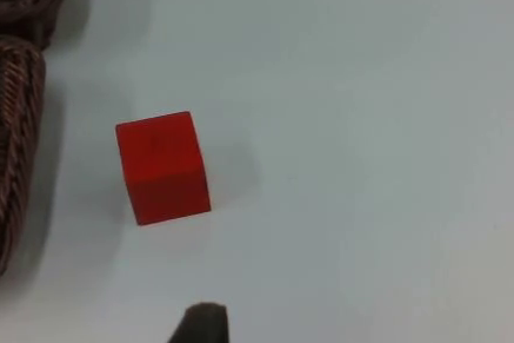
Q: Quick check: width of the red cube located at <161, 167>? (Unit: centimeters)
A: 4.9 cm.
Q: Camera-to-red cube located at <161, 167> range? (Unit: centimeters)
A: 43.4 cm.
